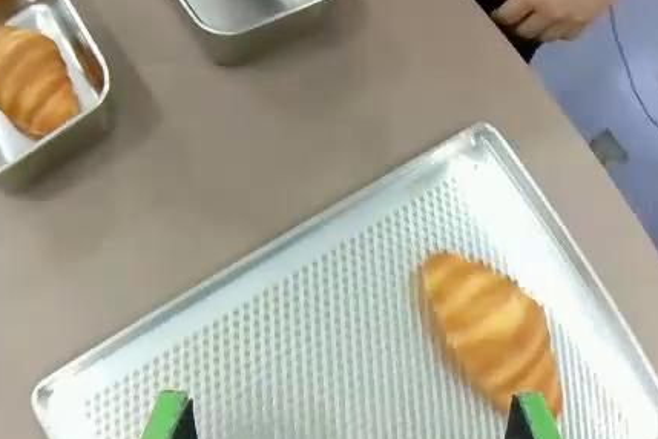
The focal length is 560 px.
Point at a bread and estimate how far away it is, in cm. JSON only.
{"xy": [493, 326], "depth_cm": 35.2}
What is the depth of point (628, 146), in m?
1.560
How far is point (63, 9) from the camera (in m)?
0.383
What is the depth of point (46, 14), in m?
0.407
